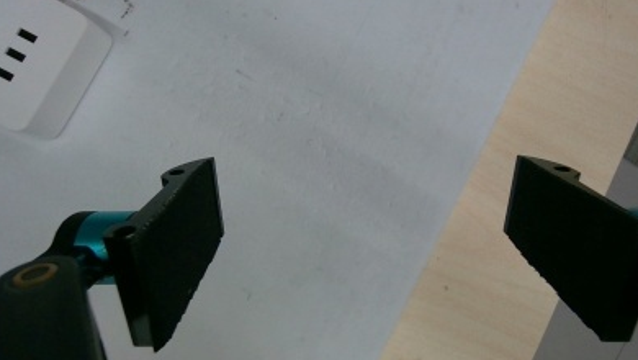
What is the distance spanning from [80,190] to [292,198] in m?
0.148

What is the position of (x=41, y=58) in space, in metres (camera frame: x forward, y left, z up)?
(0.228, 0.176, 0.077)

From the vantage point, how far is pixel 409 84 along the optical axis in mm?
265

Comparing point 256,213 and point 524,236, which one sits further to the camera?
point 256,213

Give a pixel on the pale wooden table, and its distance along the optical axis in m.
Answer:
(506, 144), 0.277 m

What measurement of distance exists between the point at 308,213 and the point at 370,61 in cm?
12.2

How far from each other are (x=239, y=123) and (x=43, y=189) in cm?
14.3

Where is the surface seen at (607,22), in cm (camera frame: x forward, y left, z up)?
(28.7, -24.1, 13.2)

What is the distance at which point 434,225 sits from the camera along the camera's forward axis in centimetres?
26.0

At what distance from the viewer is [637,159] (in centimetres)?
107.1

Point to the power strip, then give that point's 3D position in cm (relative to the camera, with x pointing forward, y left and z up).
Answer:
(31,61), at (22.7, 18.1, 7.5)

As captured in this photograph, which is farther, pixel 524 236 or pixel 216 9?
pixel 216 9

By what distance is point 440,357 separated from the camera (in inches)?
10.66

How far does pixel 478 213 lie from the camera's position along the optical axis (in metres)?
0.276

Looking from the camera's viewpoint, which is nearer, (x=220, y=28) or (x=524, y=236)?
(x=524, y=236)

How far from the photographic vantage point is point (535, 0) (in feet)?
0.900

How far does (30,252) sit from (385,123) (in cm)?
26.5

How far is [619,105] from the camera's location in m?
0.286

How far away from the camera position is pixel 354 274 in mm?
255
